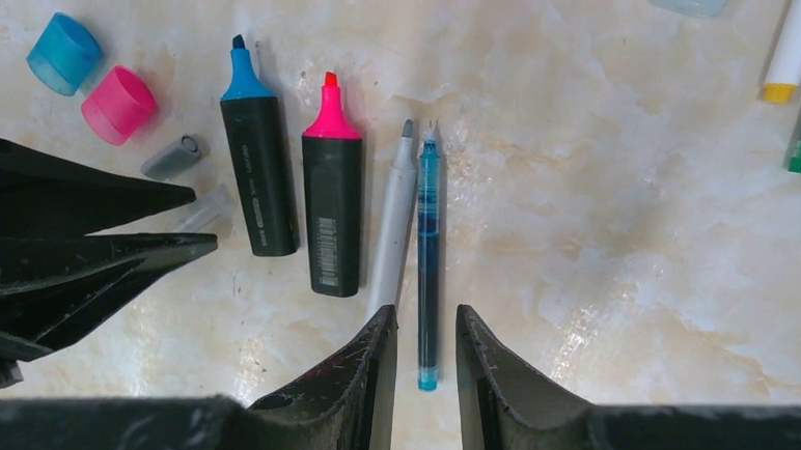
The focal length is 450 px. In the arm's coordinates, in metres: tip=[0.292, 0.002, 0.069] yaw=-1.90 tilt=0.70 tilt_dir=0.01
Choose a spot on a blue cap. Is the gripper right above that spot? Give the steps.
Blue cap: at (64, 56)
Where the gripper would land: (464, 271)
Gap right in the image ≈ -0.202 m
Gap up in the image ≈ 0.099 m
Image right, in the arm's axes = (cos(yaw), sin(yaw)) = (cos(-1.90), sin(-1.90)) = (-0.323, -0.946)
Image up, in the arm's axes = (-sin(yaw), cos(yaw)) = (0.946, -0.323)
Move = gap right × image right + gap up × image up = -0.202 × (-0.323, -0.946) + 0.099 × (0.946, -0.323) = (0.159, 0.159) m
Goal = tip + move = (0.292, 0.002) + (0.159, 0.159) = (0.451, 0.161) m
Distance to move = √(0.159² + 0.159²) = 0.225 m
Lined up (within 0.02 m)? 0.225 ≥ 0.02, so no
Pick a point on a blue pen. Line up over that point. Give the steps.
Blue pen: at (427, 175)
Where the gripper would land: (464, 271)
Gap right in the image ≈ -0.015 m
Gap up in the image ≈ 0.044 m
Image right, in the arm's axes = (cos(yaw), sin(yaw)) = (cos(-1.90), sin(-1.90)) = (-0.323, -0.946)
Image up, in the arm's axes = (-sin(yaw), cos(yaw)) = (0.946, -0.323)
Move = gap right × image right + gap up × image up = -0.015 × (-0.323, -0.946) + 0.044 × (0.946, -0.323) = (0.046, 0.000) m
Goal = tip + move = (0.292, 0.002) + (0.046, 0.000) = (0.338, 0.002) m
Distance to move = √(0.046² + 0.000²) = 0.046 m
Lined up to begin with (within 0.02 m)? 0.046 ≥ 0.02, so no
